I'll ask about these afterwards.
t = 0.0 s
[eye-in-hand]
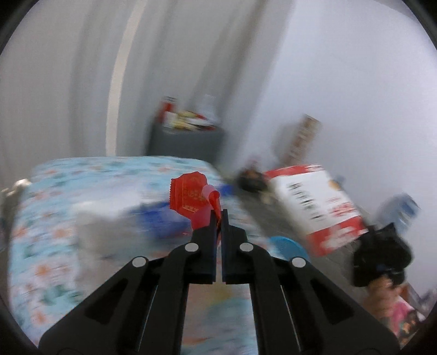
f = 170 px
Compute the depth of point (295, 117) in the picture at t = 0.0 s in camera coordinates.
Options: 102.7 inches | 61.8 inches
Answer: 61.8 inches
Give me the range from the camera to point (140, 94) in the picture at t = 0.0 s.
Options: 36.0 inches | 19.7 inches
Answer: 36.0 inches
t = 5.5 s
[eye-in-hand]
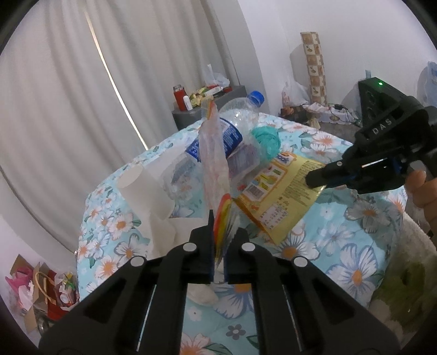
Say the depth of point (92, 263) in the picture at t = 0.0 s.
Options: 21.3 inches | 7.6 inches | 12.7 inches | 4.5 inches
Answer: 7.6 inches
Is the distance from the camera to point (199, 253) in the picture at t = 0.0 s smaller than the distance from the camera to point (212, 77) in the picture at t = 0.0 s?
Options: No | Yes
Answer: Yes
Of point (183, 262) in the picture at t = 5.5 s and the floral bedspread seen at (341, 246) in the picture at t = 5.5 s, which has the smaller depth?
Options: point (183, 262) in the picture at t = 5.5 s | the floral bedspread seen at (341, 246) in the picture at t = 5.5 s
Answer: point (183, 262) in the picture at t = 5.5 s
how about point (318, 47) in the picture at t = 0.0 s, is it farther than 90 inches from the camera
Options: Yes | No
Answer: No
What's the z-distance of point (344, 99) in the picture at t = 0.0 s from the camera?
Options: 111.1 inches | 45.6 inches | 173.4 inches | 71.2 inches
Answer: 45.6 inches
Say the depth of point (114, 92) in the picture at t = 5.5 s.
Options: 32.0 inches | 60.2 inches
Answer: 32.0 inches
